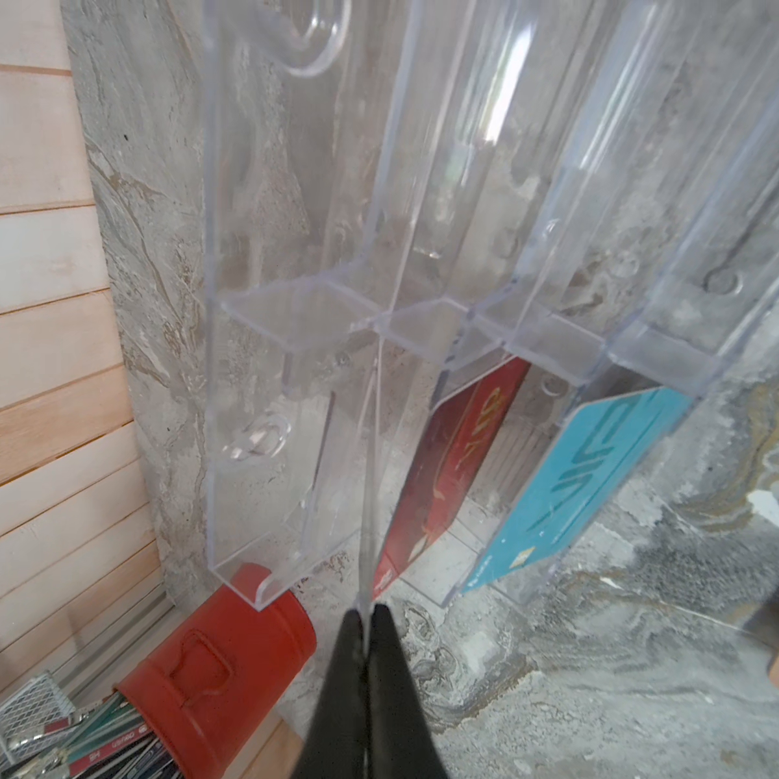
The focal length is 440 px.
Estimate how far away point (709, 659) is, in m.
0.17
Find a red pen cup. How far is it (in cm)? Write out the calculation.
Location: (228, 667)
Endpoints: (181, 624), (267, 715)
Apparent size = √((267 − 181)² + (715 − 624)²) = 125 px
Physical size ≈ 8.7 cm
Distance from the camera = focal length × physical size ÷ apparent size = 440 × 8.7 ÷ 125 = 30.6 cm
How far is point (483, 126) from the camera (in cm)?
14.1
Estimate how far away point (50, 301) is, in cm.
33.4
